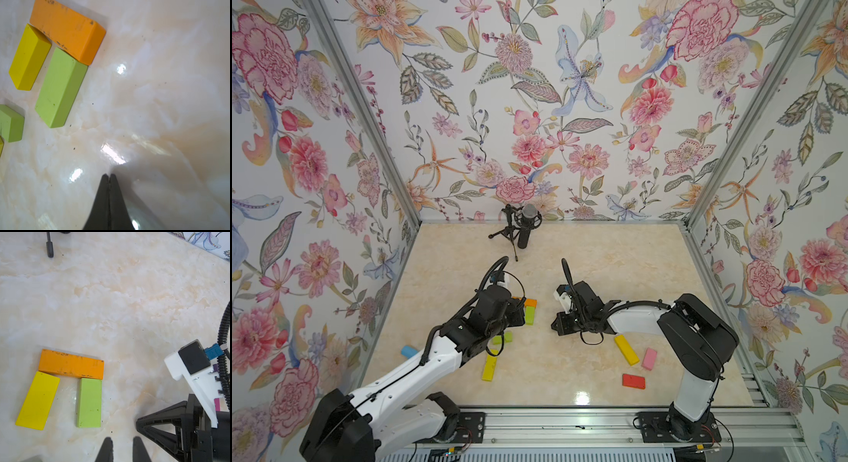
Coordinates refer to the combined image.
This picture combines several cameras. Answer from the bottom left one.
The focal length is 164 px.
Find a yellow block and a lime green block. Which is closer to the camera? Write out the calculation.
Yellow block: at (38, 401), depth ≈ 19.5 cm
Lime green block: at (89, 403), depth ≈ 22.0 cm
Compare the depths: 19.5 < 22.0
Closer to the camera: yellow block
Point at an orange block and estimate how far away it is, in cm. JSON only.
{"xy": [71, 364], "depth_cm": 22.7}
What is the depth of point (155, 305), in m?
0.364
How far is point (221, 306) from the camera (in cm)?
49.1
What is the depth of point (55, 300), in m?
0.261
